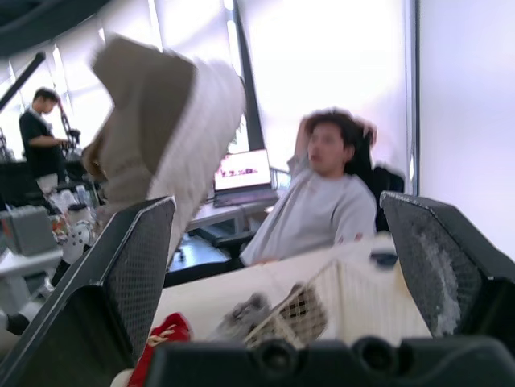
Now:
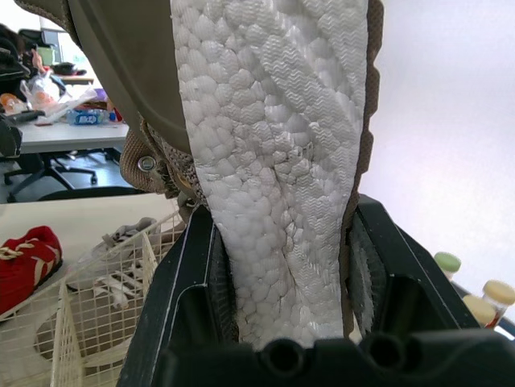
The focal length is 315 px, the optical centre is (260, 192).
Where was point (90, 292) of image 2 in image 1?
hidden
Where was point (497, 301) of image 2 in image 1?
out of view
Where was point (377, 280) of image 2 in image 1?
on the gripper
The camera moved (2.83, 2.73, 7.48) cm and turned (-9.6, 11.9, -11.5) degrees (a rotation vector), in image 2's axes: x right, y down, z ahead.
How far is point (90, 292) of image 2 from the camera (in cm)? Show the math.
In image 1: hidden, so can't triangulate
Depth ≈ 40.4 cm
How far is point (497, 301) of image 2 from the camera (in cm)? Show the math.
In image 1: out of view, so can't triangulate
Depth ≈ 38.4 cm
